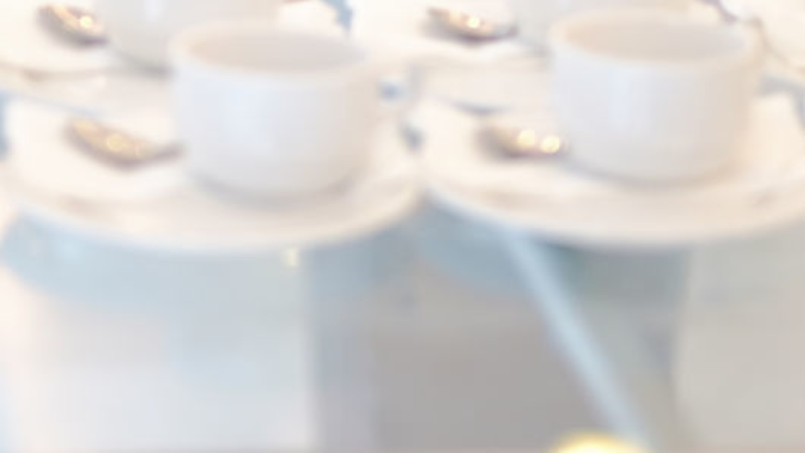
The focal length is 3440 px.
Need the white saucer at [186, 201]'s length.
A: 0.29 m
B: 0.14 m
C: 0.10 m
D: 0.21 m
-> B
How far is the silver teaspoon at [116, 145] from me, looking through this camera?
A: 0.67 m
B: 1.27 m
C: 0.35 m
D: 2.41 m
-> B
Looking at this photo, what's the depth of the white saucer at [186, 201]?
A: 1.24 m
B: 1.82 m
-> A
